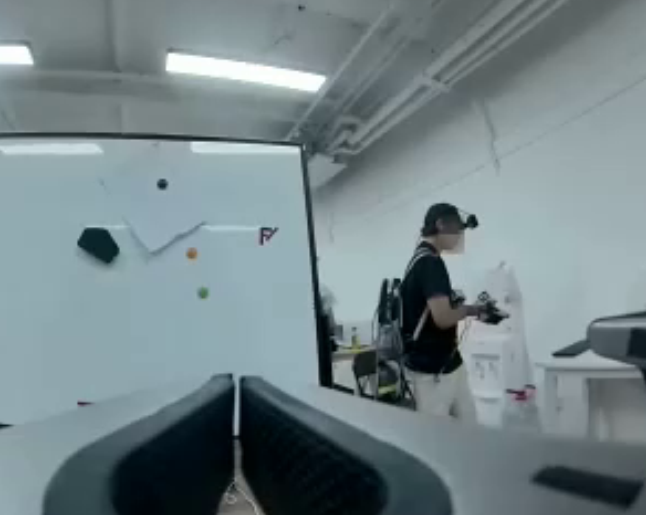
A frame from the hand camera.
**Give the 3D distance separating pixel (x=275, y=314) and the paper sheet located at (x=173, y=228). Measure in cm.**
39.5 centimetres

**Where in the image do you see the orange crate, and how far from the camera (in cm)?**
Not visible

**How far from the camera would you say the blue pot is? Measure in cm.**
Can't see any blue pot

**Report the depth value at pixel (x=454, y=330). Measure in cm.**
179.5 centimetres

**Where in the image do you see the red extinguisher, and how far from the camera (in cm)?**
Not in the image

**Estimate the camera's range to pixel (x=514, y=206). Measure in cm.**
254.0 centimetres

